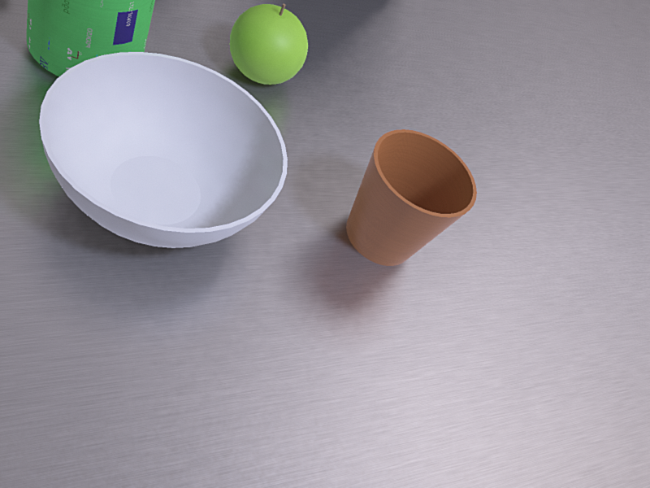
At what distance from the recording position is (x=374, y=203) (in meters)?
0.471

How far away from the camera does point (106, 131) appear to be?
0.470 m

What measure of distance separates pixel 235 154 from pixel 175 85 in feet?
0.218

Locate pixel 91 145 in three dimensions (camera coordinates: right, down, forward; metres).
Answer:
(-0.164, -0.069, 0.459)

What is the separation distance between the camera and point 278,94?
0.592 m

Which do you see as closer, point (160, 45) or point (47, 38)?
point (47, 38)

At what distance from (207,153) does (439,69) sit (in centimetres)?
33.6

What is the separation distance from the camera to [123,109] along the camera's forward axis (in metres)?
0.477

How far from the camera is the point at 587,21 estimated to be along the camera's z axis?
0.961 metres

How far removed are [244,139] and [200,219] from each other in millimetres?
71

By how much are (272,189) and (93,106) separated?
5.53 inches

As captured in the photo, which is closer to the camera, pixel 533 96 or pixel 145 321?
pixel 145 321

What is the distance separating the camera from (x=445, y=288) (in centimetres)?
52.6

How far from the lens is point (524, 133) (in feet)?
2.331

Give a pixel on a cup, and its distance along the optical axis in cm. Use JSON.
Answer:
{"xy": [418, 180], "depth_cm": 52.4}

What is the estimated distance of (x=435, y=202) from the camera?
20.46 inches

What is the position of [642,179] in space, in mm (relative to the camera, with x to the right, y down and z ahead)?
(364, -74, 748)

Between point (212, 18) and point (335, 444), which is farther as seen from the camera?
point (212, 18)
